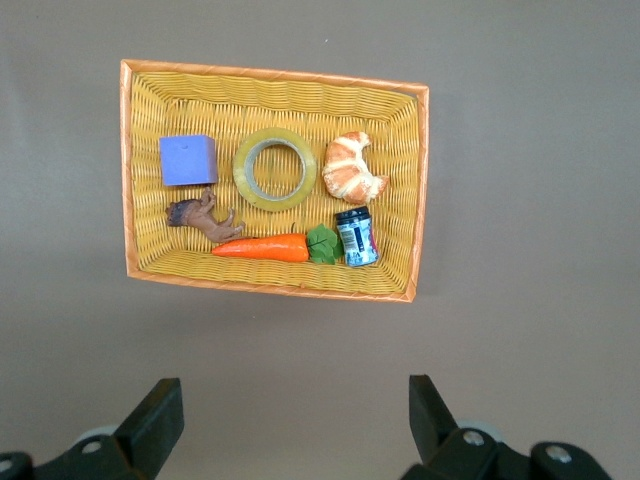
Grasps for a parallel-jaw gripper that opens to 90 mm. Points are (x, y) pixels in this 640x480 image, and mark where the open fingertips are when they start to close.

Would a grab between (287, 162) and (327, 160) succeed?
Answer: Yes

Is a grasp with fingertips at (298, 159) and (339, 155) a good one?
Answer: No

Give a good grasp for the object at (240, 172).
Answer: [[227, 177], [268, 178]]

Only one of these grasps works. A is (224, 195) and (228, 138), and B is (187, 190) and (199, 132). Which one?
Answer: B

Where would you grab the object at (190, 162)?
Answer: [[188, 190], [194, 132]]

